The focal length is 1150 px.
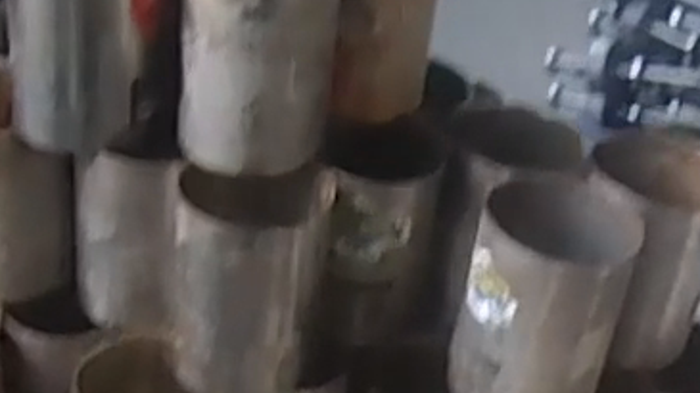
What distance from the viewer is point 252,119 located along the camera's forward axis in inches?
26.01

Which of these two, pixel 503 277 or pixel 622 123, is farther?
pixel 622 123

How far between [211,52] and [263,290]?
0.14 metres

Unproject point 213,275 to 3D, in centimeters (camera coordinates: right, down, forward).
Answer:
(-7.8, 4.5, 65.6)

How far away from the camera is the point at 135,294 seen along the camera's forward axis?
28.79 inches

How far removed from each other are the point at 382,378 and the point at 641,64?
0.84 m

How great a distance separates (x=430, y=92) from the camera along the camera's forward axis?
30.51 inches

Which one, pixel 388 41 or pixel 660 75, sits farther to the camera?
pixel 660 75

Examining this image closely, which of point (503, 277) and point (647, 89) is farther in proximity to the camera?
point (647, 89)

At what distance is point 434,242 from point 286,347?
11.7 centimetres

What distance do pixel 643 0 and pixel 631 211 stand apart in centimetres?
82.0

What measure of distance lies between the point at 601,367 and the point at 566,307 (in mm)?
68

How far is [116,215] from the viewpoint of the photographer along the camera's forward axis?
70.5 centimetres

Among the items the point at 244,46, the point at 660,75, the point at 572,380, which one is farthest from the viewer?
the point at 660,75

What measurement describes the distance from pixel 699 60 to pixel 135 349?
932 mm

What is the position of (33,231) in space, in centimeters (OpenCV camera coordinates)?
(-20.3, 2.2, 73.6)

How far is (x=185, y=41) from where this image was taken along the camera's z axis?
0.65 metres

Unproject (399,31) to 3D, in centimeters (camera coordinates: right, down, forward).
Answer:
(3.0, -10.0, 69.8)

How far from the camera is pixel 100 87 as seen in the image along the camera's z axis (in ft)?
2.21

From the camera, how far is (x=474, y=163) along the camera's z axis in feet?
2.37

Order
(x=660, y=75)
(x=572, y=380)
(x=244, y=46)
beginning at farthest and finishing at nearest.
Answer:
(x=660, y=75)
(x=572, y=380)
(x=244, y=46)

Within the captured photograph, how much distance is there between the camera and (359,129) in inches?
29.41

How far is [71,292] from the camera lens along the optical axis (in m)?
0.77
